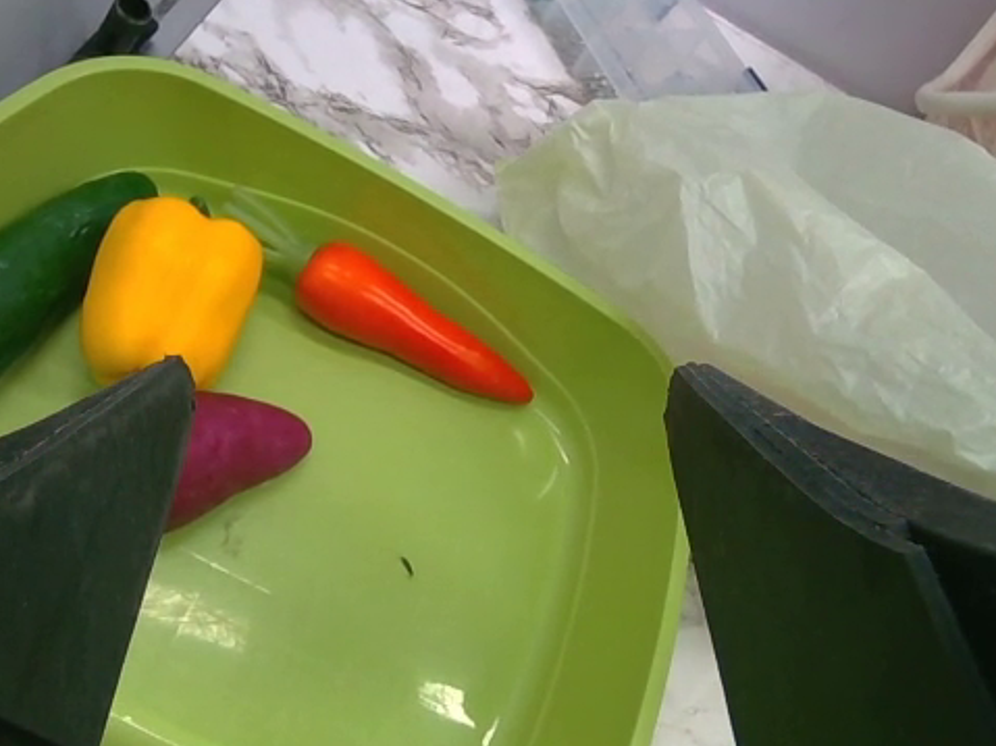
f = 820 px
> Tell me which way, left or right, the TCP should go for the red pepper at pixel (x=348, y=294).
left
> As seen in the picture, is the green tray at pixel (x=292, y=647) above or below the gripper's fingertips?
below
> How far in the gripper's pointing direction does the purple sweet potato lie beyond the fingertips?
9.1 centimeters
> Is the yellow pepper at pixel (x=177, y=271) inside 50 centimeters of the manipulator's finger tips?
yes
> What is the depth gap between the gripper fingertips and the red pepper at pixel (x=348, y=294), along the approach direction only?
18.0 centimeters
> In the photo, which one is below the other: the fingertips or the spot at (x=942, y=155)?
the fingertips
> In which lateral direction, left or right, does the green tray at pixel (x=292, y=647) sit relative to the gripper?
left
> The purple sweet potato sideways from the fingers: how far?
8.9 centimeters left
